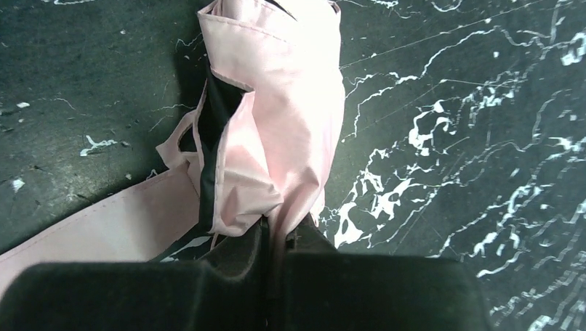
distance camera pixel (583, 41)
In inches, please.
11.4in.

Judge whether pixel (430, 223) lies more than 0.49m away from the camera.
No.

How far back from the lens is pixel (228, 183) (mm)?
106mm.

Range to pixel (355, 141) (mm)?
203mm.

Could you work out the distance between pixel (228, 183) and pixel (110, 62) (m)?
0.093m.

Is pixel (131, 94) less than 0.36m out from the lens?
Yes.

